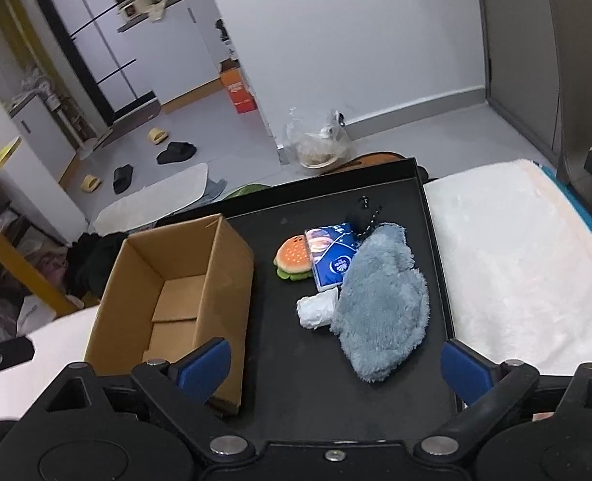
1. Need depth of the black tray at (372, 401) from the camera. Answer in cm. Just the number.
30.1
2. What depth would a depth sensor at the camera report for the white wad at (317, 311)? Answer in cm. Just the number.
34.9
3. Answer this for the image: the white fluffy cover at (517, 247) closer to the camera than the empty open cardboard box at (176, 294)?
yes
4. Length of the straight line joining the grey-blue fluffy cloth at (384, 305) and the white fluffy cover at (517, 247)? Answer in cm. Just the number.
17.3
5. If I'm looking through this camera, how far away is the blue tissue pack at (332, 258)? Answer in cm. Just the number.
38.3
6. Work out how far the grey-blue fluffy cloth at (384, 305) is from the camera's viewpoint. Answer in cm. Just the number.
29.9
